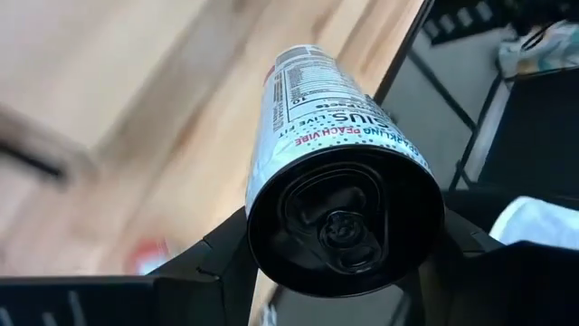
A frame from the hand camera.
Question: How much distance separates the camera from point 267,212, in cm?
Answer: 8.0 cm

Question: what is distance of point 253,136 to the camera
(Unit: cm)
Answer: 39.4 cm

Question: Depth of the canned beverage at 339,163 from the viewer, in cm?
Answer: 7.5 cm

